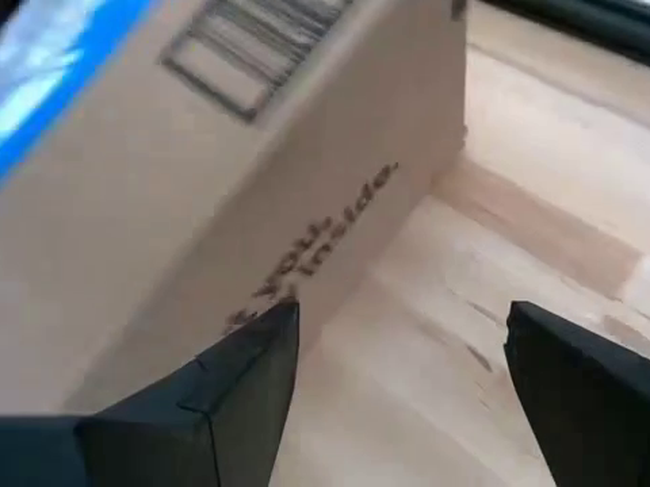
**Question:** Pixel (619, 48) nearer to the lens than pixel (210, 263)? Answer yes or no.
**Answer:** no

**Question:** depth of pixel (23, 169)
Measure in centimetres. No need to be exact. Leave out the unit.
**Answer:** 14

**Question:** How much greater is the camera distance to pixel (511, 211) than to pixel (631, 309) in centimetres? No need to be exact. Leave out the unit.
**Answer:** 3

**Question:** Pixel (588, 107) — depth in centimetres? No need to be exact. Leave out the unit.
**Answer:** 24

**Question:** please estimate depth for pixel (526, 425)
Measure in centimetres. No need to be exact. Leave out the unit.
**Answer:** 21

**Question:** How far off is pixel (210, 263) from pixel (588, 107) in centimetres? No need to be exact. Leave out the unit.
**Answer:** 23

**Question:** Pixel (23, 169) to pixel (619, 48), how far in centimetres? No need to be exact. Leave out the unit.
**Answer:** 29

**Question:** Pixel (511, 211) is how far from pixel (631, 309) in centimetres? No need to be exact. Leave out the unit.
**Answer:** 8

